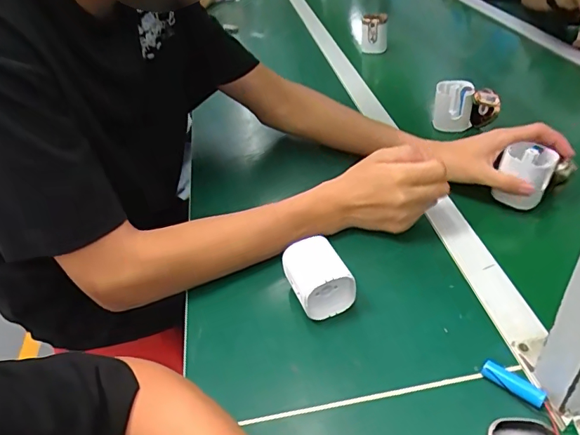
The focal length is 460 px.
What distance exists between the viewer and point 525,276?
0.57m

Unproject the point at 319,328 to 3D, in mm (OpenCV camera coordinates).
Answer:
(30, 111, 461)

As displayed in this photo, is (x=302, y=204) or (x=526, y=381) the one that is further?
(x=302, y=204)

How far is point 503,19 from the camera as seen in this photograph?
3.981ft

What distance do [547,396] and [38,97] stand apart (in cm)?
51.6

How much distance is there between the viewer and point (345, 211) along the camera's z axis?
53.8cm

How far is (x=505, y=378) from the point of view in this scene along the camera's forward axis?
1.256 feet

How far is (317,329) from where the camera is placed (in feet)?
1.51

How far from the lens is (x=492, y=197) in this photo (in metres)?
0.58

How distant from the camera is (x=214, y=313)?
47.7 cm

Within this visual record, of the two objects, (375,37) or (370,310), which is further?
(375,37)

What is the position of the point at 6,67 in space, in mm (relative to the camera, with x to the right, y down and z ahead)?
(-253, -134, 414)

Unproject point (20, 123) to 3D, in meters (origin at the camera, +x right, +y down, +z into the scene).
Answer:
(-0.259, -0.090, 0.444)

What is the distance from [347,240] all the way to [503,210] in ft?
0.69

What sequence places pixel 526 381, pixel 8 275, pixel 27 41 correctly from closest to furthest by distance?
pixel 526 381 < pixel 27 41 < pixel 8 275

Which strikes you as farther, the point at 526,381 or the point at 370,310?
the point at 370,310

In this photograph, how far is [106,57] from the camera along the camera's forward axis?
587 millimetres

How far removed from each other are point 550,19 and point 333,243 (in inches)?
38.96

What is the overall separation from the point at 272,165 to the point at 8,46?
0.45m

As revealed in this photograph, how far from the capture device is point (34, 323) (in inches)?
28.70

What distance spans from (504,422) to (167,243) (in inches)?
13.56

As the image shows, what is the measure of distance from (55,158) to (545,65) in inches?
44.58

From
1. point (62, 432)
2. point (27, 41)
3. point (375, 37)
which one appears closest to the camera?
point (62, 432)
